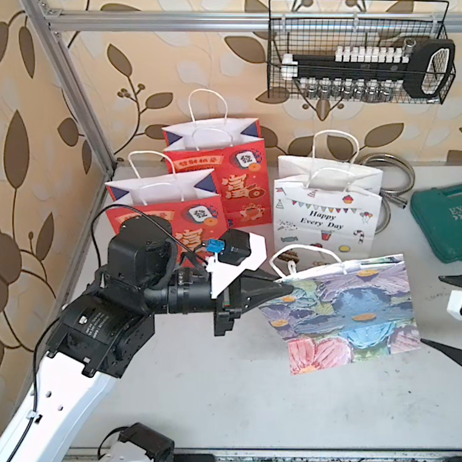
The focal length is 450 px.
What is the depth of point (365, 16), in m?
0.925
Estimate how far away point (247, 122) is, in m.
0.951
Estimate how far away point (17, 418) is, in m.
0.422
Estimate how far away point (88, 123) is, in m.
1.142
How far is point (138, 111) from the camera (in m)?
1.133
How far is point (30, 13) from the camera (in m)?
0.904
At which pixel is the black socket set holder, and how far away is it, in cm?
(418, 68), 84.9 cm
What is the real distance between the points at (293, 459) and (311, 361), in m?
0.221
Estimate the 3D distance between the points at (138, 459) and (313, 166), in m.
0.563
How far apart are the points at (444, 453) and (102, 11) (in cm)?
108.9
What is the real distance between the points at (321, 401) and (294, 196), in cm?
39.1
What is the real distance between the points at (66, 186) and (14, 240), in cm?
22.8
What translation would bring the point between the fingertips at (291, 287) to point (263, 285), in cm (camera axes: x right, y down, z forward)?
-3.4, -0.9, -3.1
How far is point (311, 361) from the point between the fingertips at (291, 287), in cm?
18.2
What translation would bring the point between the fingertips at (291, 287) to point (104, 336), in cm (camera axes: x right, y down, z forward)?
-18.9, 2.6, -13.3
